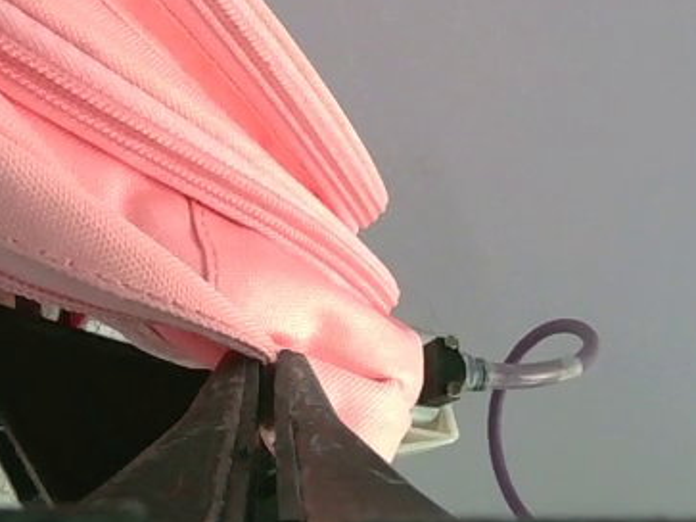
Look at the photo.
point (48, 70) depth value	14.7 centimetres
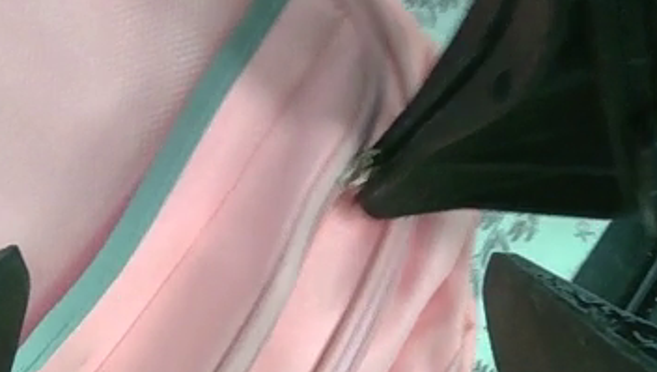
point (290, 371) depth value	23.6 centimetres
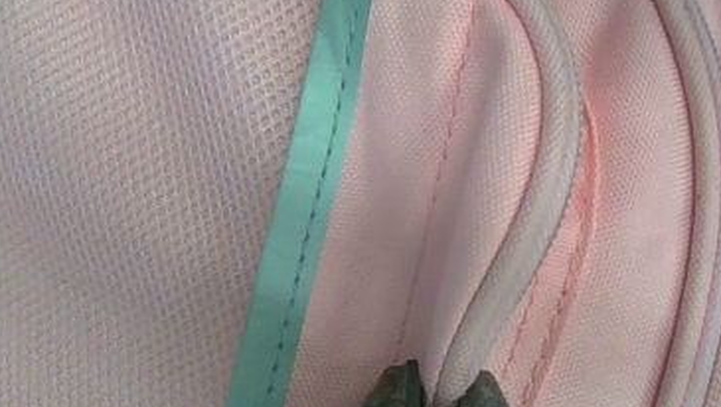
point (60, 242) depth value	16.9 centimetres
